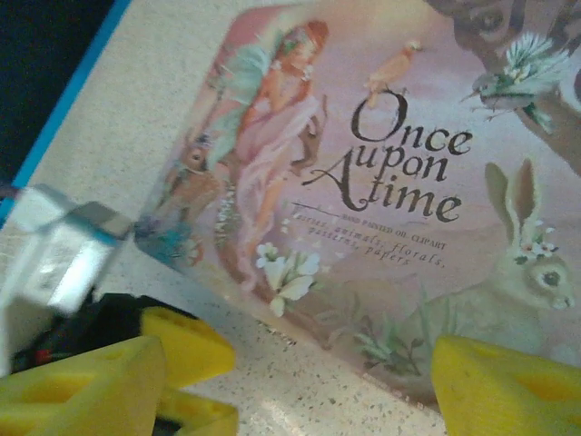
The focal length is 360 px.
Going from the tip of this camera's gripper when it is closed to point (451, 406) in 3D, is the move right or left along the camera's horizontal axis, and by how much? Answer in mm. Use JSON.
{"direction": "right", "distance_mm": 36}

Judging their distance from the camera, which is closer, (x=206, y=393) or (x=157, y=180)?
(x=157, y=180)

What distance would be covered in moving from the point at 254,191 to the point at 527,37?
0.451 ft

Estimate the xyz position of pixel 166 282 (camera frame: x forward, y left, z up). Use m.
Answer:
(0.327, 0.116, -0.056)

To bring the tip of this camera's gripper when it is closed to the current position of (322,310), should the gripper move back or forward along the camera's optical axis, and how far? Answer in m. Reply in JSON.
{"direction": "forward", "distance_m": 0.059}

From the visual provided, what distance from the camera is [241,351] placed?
266 millimetres

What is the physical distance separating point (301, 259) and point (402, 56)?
0.352ft

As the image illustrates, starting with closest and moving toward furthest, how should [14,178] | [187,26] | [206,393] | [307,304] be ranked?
[307,304] → [206,393] → [187,26] → [14,178]

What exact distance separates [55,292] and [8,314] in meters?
0.024

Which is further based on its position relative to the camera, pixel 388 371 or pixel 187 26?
pixel 187 26

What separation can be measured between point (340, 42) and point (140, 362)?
0.588ft

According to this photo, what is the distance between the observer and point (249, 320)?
0.270 metres

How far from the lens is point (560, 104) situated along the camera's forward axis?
12.9 cm

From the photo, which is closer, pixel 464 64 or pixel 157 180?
pixel 464 64

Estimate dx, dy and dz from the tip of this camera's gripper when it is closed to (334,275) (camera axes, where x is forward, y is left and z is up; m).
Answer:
(0.061, -0.017, 0.011)

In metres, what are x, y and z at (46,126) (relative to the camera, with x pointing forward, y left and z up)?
(0.596, 0.415, 0.161)

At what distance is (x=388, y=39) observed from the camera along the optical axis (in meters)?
0.175

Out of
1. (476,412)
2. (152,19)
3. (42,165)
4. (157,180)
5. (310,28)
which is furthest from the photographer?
(42,165)

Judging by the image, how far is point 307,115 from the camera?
0.187 m

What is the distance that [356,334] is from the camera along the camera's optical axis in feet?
0.467

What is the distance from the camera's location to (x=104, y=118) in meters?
0.480

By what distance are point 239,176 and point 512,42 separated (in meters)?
0.140

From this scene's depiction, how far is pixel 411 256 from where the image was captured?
0.140m

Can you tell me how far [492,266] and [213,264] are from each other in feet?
0.427

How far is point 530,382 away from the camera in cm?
7.1

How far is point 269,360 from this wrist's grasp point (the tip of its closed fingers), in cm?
17.2

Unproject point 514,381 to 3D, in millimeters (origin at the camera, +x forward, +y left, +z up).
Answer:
(68, -43, -31)
